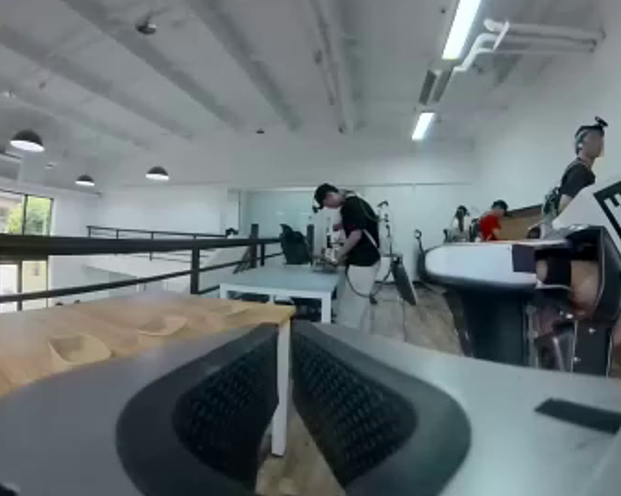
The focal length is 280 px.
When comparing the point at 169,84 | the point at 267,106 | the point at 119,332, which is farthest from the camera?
the point at 267,106

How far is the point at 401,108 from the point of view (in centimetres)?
387.5

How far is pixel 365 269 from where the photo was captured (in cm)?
234.5

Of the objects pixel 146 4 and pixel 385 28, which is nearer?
pixel 146 4

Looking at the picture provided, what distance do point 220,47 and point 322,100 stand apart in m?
1.73

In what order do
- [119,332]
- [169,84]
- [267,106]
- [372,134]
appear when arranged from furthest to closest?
[372,134] > [267,106] > [169,84] > [119,332]

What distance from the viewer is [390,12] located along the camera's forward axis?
2046 mm

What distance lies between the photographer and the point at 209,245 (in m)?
2.04

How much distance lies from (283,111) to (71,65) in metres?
2.96

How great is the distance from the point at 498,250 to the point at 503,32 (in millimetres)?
2822

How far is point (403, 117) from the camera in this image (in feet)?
13.77

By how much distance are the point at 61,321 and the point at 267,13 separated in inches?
110.45

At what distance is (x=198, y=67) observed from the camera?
2.67 metres

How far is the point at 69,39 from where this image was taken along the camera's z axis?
5.685 feet

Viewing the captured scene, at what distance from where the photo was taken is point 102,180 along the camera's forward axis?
4597 millimetres

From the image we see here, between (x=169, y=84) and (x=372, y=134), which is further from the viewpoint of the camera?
(x=372, y=134)

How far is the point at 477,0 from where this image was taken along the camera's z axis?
1.45 metres

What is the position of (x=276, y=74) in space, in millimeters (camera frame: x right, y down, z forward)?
(-402, -2140, 3018)

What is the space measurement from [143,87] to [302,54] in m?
2.17

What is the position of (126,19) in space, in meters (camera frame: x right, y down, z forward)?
(-1.751, -2.094, 1.731)

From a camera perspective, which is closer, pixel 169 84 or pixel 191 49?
pixel 191 49

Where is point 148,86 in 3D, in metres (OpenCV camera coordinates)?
(-2.120, -2.039, 2.865)

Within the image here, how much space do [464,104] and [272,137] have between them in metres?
3.16
